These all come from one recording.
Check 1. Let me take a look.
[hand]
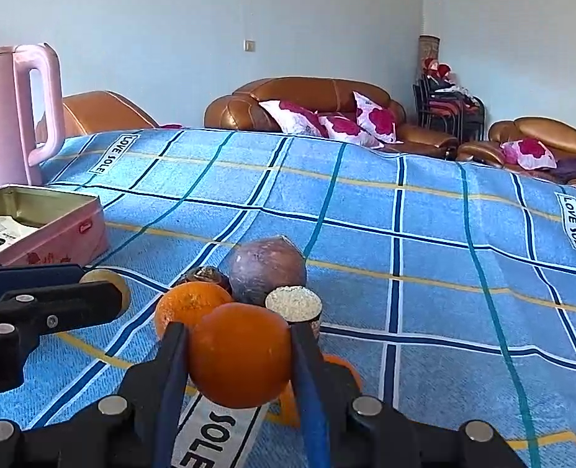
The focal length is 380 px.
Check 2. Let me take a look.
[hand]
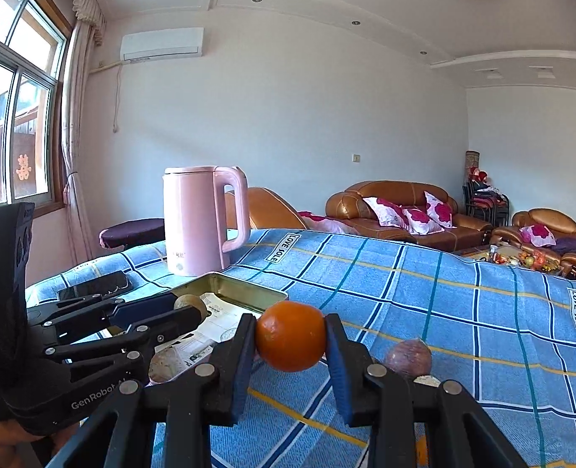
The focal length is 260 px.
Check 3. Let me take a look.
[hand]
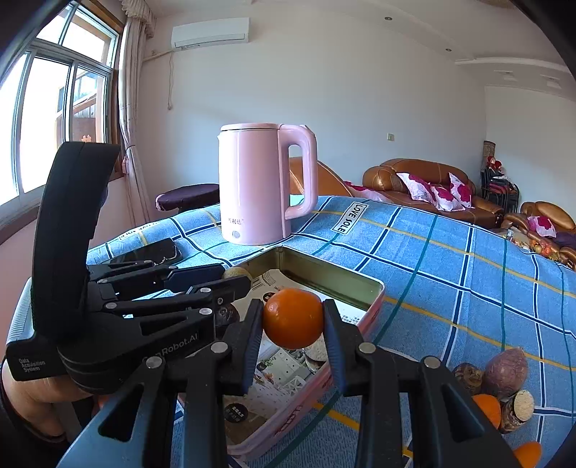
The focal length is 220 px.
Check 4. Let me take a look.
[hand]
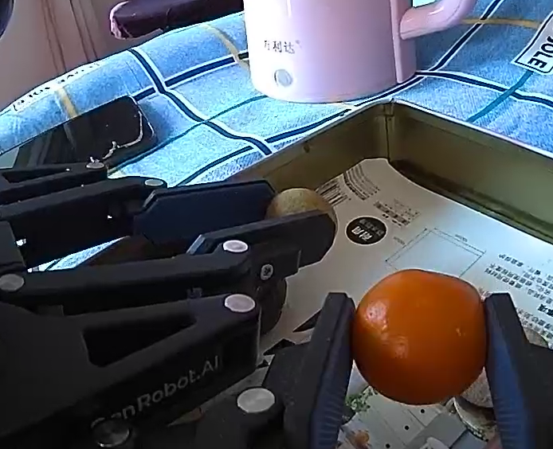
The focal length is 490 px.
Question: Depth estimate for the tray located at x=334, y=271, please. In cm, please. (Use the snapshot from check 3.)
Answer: 24.5 centimetres.

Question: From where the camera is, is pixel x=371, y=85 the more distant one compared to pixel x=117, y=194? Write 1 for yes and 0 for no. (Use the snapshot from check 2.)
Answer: 1

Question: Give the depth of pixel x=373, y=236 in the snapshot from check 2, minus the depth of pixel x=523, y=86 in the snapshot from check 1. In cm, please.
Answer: -128.9 centimetres.

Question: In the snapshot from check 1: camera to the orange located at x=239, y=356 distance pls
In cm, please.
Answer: 10.0 centimetres.

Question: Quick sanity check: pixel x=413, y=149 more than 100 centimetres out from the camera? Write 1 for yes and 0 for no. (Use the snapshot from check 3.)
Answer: 1

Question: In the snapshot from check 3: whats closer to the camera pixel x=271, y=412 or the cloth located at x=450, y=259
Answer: Pixel x=271, y=412.

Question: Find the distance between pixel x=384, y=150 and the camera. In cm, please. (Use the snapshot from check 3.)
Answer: 235.7 centimetres.

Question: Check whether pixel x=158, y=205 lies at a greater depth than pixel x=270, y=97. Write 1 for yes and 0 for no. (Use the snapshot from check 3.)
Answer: 0

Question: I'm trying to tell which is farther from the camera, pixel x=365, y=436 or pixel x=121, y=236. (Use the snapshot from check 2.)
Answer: Pixel x=121, y=236.

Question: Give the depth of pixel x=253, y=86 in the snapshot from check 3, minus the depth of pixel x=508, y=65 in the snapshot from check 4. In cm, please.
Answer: 146.3 centimetres.

